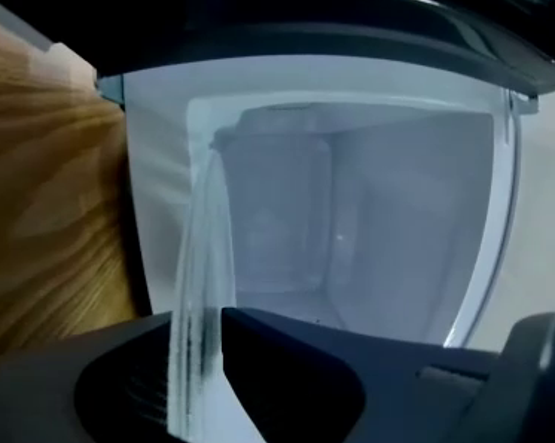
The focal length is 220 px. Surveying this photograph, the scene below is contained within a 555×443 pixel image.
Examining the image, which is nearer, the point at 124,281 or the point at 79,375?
the point at 79,375

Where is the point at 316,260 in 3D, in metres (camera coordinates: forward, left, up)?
(0.381, -0.065, -0.065)

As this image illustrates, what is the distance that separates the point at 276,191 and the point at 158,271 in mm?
260

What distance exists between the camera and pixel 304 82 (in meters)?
0.081

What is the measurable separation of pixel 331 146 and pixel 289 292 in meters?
0.240

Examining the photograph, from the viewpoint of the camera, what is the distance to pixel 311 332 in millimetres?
80

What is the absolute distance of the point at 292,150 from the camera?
1.030 ft

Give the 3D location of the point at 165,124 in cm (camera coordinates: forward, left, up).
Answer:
(7.3, 4.1, 3.8)

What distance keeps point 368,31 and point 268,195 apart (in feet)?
0.934

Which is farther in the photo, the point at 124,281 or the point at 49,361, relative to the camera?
the point at 124,281

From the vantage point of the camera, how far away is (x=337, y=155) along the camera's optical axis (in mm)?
329

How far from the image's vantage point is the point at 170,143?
7.6 cm

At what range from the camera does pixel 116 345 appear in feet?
0.181

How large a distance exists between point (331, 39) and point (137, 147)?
0.082 meters

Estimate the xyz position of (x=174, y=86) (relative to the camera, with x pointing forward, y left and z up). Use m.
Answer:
(0.068, 0.036, 0.051)

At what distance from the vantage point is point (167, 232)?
8.9 cm

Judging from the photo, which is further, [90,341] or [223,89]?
[223,89]

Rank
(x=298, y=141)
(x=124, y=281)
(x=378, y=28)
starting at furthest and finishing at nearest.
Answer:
1. (x=298, y=141)
2. (x=124, y=281)
3. (x=378, y=28)

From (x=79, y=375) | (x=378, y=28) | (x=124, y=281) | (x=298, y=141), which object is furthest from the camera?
(x=298, y=141)

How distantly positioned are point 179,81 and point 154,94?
0.011 metres

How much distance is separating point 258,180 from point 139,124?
25.9 centimetres

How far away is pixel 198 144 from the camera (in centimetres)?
9.6

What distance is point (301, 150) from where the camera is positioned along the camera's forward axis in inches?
12.51
